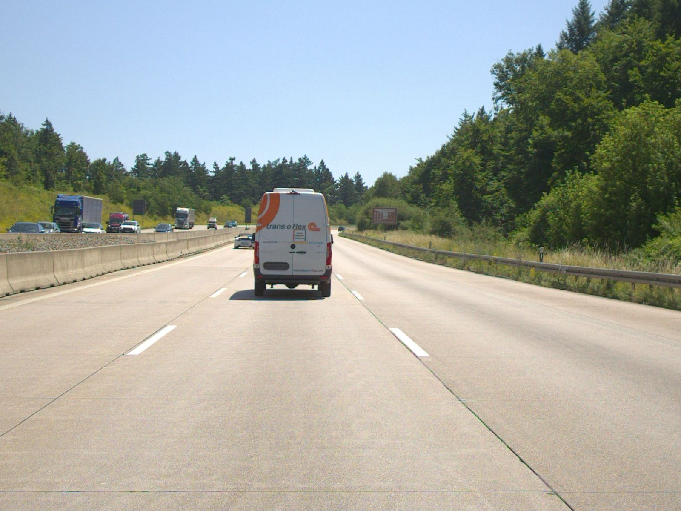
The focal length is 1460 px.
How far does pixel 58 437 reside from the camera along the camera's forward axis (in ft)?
36.0

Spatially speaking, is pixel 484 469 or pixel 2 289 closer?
pixel 484 469

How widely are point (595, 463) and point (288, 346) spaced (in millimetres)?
10258

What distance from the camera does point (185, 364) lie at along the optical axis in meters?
17.2

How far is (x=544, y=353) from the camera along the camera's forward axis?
19.4m

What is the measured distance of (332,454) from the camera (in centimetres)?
1027

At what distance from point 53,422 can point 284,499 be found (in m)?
3.90

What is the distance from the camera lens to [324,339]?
70.6 ft

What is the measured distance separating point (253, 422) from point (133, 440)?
4.47ft

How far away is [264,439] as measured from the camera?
35.9 ft

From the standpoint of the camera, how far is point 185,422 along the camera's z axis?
39.1 feet

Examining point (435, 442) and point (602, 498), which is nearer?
point (602, 498)

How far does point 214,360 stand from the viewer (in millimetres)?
17917

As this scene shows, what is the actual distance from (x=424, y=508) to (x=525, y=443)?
2764 mm

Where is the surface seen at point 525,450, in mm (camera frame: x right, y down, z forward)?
(1334, 1399, 10567)

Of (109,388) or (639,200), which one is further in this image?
(639,200)

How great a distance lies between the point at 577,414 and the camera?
12.7 m

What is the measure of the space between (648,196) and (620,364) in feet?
155

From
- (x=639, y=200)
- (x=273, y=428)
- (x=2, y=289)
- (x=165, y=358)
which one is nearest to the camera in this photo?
(x=273, y=428)

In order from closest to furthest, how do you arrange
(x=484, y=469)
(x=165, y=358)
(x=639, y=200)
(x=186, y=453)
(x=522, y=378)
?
(x=484, y=469)
(x=186, y=453)
(x=522, y=378)
(x=165, y=358)
(x=639, y=200)

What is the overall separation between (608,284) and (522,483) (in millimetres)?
33769

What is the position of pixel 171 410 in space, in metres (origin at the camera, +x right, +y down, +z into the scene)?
(-1.47, 1.34, 12.69)

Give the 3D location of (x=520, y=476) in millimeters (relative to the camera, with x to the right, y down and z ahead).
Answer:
(1149, 1397, 9305)
